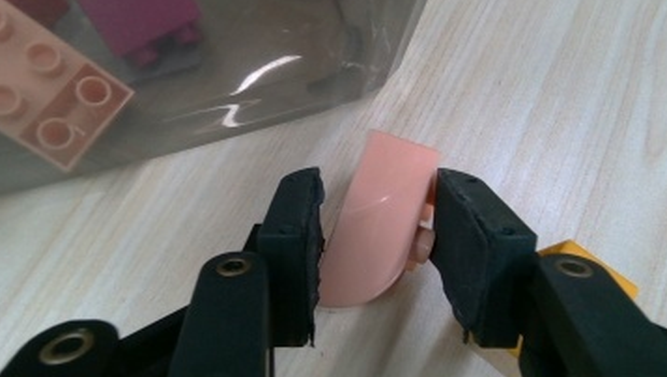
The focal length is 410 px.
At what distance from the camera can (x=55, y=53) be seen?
12.2cm

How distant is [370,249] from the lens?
0.096m

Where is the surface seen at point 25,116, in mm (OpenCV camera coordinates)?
(-90, -21, 119)

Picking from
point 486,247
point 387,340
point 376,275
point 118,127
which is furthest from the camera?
point 118,127

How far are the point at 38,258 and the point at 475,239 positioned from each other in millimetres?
133

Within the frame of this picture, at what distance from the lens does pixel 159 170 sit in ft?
0.458

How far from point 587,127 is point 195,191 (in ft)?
0.458

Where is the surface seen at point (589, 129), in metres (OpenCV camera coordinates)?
(0.092, -0.021, 0.142)

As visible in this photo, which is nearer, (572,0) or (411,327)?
(411,327)

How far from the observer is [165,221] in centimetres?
13.4

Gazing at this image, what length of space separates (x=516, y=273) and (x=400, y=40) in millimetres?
110

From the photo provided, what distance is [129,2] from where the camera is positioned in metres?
0.138

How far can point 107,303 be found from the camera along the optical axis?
0.414ft

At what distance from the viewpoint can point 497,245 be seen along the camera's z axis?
0.235ft

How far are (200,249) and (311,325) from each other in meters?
0.063

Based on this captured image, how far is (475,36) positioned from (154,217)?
5.30 inches

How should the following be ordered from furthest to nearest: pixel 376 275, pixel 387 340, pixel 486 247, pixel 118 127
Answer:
pixel 118 127
pixel 387 340
pixel 376 275
pixel 486 247

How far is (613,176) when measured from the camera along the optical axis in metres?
0.136

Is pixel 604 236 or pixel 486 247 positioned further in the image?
pixel 604 236

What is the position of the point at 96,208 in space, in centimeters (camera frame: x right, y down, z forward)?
(-7.8, 0.6, 13.6)

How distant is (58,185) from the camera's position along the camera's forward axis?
13.9 centimetres

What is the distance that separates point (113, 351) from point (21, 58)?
0.106 meters

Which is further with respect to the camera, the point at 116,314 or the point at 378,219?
the point at 116,314
